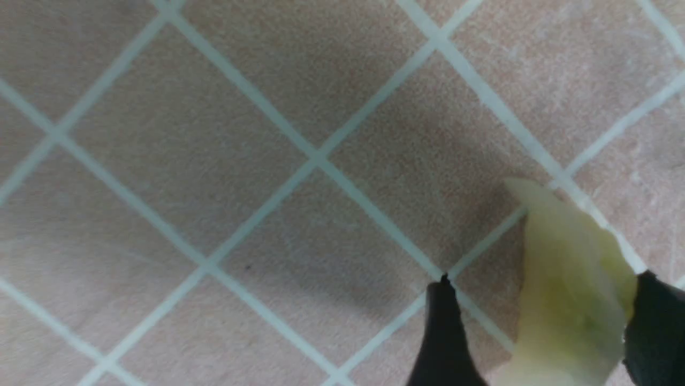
### I want to know how far the spot at [171, 217] is from the camera.
Around 123 mm

### What's the camera's distance to the spot at [192, 313]?
Around 130 mm

### What is the depth value of the spot at [339, 261]?
Around 129 mm

### How much is the distance from the spot at [591, 344] to the spot at [142, 284]?
Around 112 mm

